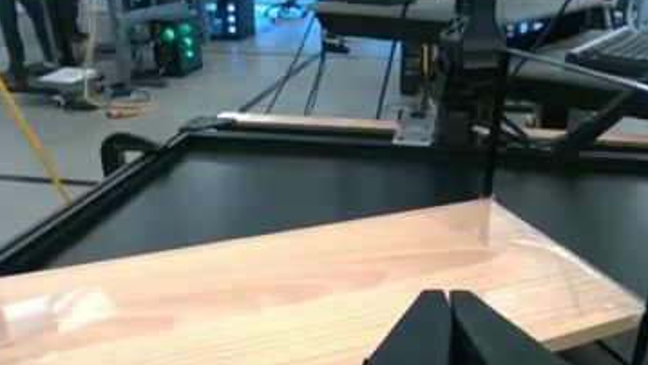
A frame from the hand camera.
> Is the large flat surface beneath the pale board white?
No, it's black.
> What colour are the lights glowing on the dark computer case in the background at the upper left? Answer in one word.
Green
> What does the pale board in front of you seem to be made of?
Light-coloured wood
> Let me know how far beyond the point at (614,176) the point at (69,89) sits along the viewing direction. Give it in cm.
approx. 365.8 cm
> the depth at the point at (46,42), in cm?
approx. 447.7 cm
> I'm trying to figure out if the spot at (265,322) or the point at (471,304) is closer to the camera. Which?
the point at (471,304)
